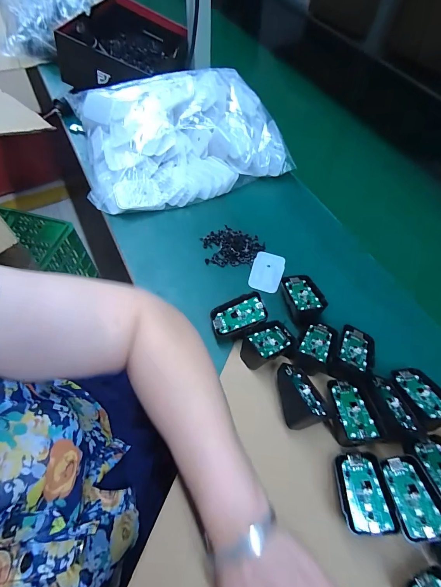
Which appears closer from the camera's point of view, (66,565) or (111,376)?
(66,565)

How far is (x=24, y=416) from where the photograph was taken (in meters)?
0.231

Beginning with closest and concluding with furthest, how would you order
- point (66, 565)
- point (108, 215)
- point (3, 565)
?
point (3, 565)
point (66, 565)
point (108, 215)

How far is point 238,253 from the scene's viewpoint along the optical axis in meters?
0.471

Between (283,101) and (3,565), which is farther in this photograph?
(283,101)

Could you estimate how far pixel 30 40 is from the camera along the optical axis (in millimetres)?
706

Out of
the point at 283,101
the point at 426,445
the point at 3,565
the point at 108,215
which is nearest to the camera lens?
the point at 3,565

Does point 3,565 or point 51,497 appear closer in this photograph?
point 3,565

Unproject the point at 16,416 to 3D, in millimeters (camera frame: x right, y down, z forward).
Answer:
(-149, 90, 225)

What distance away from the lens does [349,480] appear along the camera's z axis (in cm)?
30.5

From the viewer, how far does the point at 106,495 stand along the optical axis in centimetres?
32.2

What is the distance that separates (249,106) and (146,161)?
21.0 centimetres

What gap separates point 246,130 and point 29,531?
1.833ft

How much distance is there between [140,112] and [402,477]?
0.611 m

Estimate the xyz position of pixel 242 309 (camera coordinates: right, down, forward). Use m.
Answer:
(0.028, 0.021, 0.397)

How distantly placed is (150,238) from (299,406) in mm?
360

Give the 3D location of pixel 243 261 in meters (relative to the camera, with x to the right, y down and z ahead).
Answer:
(0.035, -0.049, 0.468)

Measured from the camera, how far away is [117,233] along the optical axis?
51.6cm

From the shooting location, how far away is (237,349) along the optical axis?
39.4 cm

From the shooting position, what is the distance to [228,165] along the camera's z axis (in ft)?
1.789

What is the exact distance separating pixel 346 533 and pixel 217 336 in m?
0.237

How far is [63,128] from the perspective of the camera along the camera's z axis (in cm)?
61.0

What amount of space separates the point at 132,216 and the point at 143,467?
375 mm
